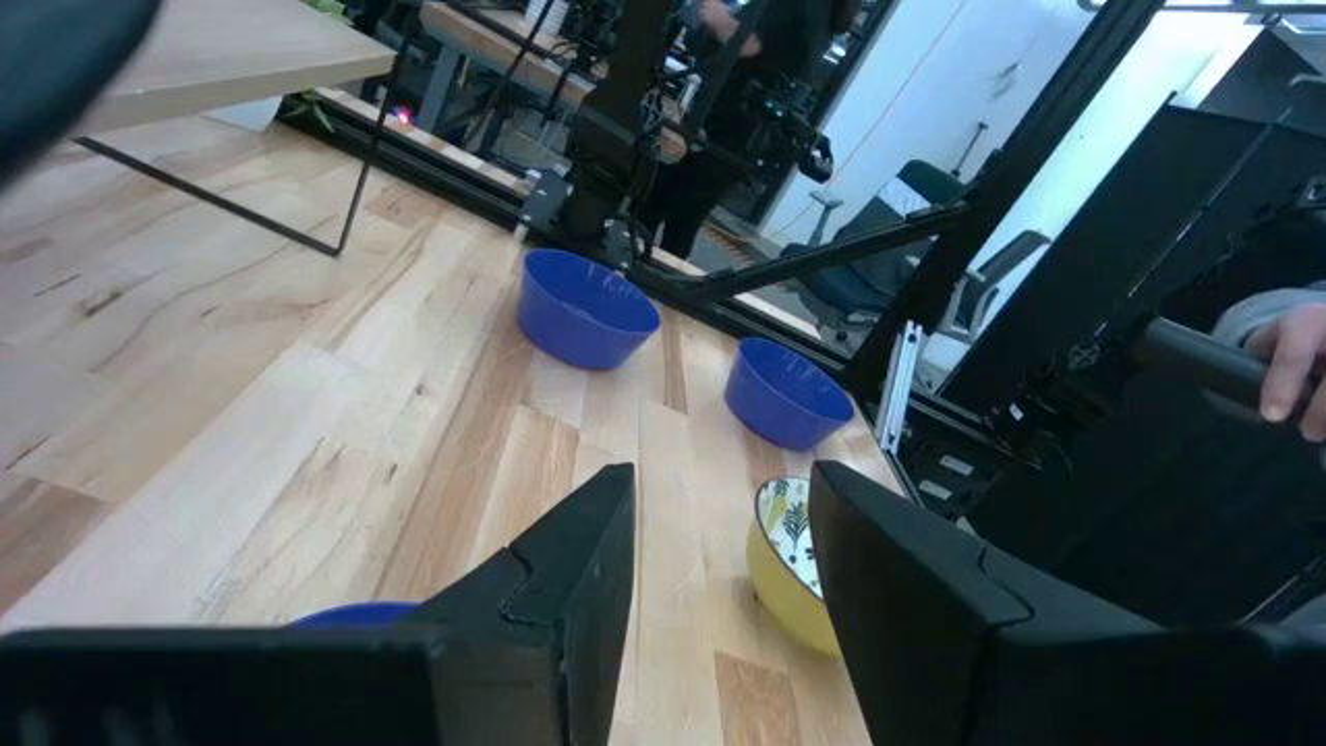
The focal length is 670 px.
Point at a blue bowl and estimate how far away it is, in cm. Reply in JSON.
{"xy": [568, 280], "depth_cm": 58.1}
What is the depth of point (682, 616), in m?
0.35
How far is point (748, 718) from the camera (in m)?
0.32
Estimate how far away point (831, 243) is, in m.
0.71
